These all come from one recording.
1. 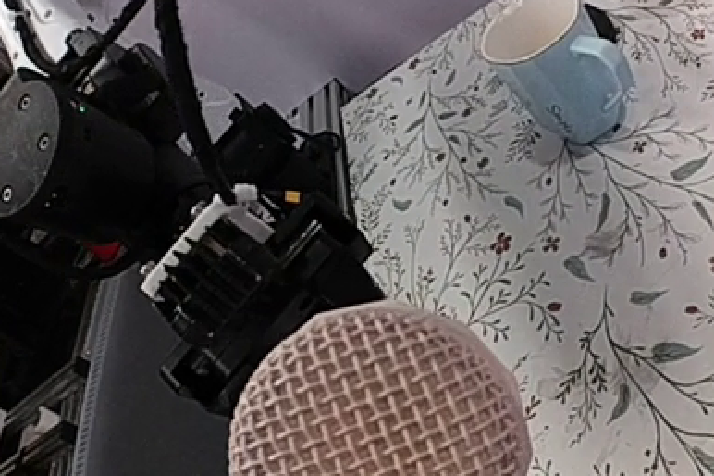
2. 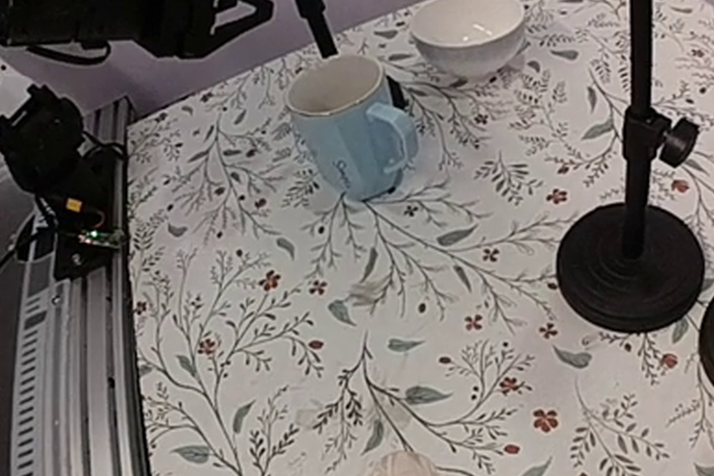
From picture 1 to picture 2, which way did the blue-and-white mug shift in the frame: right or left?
left
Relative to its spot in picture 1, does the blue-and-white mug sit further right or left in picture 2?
left
